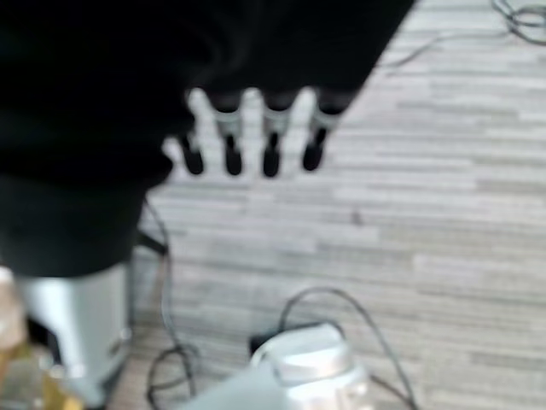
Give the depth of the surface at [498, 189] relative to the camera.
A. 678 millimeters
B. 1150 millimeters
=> A
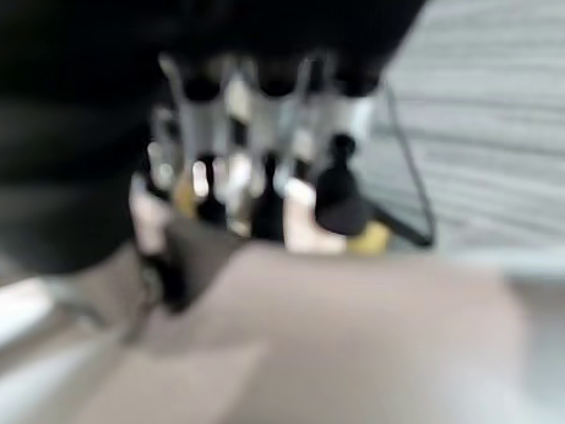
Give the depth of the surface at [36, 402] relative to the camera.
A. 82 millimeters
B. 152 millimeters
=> A
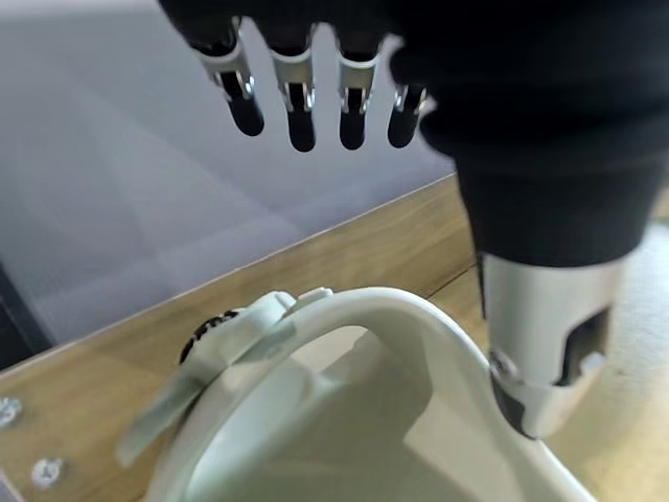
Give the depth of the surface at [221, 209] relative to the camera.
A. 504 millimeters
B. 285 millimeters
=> A
